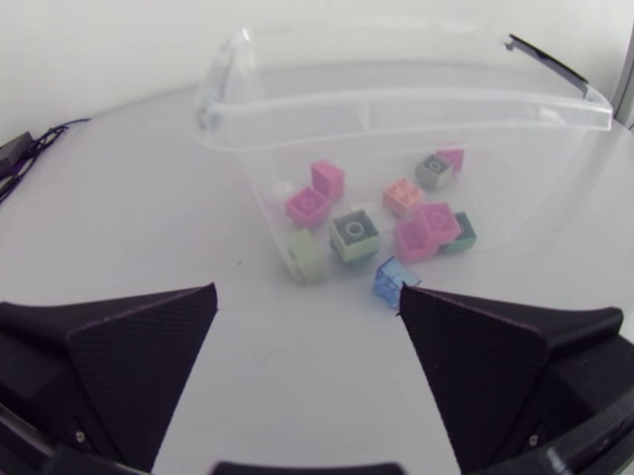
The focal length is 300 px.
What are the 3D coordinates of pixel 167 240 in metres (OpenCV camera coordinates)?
(-0.163, 0.006, 0.298)

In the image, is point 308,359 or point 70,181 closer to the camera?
point 308,359

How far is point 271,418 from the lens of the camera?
19.1 cm

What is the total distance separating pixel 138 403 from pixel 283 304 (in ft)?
0.637

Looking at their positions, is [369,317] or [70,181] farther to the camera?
[70,181]

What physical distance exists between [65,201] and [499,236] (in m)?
0.596

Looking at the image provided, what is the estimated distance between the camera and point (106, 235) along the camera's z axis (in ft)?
1.004

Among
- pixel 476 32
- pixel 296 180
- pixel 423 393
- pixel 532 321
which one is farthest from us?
pixel 476 32

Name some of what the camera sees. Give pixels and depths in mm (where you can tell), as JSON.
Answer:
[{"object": "blue brick", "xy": [392, 280], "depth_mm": 224}, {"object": "container", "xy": [411, 107]}]

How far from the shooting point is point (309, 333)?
0.233 meters

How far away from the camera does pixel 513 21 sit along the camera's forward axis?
1.636 ft

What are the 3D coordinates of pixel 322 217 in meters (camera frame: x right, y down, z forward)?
(0.004, -0.013, 0.195)

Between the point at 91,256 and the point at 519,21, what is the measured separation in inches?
40.33

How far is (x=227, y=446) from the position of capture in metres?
0.176

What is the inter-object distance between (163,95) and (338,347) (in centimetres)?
63.2

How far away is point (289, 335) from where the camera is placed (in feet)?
0.762

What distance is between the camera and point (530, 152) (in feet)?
0.541

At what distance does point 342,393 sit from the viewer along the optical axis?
201 millimetres
